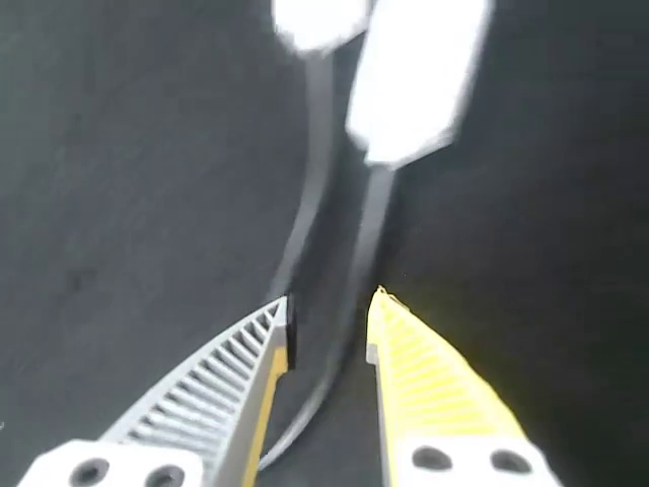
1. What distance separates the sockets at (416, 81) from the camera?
I'd estimate 149 mm.
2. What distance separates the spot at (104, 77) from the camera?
I'd estimate 211 mm.
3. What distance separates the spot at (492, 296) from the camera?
I'd estimate 145 mm.
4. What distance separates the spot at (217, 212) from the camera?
I'd estimate 179 mm.
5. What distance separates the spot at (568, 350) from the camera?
I'd estimate 136 mm.
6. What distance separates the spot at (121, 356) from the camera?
I'd estimate 177 mm.
